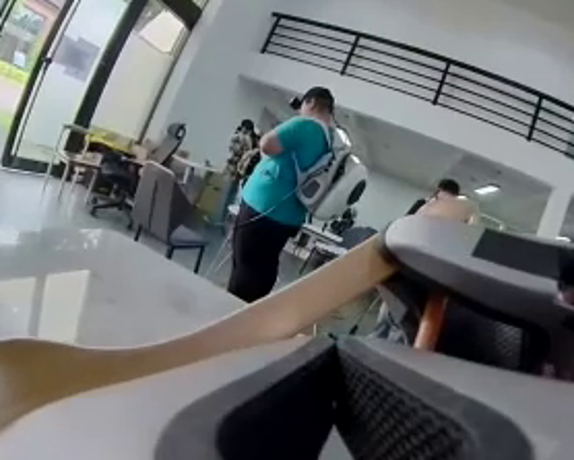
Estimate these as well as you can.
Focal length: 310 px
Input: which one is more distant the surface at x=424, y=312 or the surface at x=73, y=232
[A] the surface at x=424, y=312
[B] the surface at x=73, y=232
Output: B
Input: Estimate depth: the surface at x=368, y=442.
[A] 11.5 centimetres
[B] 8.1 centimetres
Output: A
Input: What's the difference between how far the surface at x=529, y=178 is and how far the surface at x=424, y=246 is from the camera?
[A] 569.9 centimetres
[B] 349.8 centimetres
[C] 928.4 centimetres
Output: B
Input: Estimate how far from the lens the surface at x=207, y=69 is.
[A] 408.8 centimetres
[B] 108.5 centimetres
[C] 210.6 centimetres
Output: A
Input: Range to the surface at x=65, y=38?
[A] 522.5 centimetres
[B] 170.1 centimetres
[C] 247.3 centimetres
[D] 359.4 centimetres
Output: C
